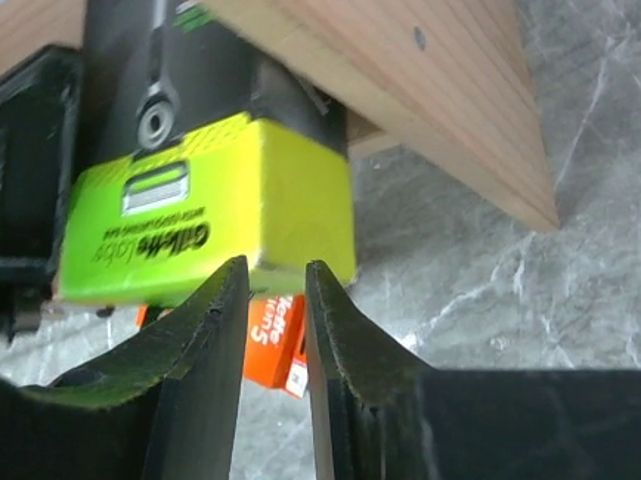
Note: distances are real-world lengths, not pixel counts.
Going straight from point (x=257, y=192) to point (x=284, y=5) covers 5.5cm.
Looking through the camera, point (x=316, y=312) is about 11.1cm away.
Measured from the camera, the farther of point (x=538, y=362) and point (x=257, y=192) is point (x=538, y=362).
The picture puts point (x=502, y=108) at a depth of 31.1cm.
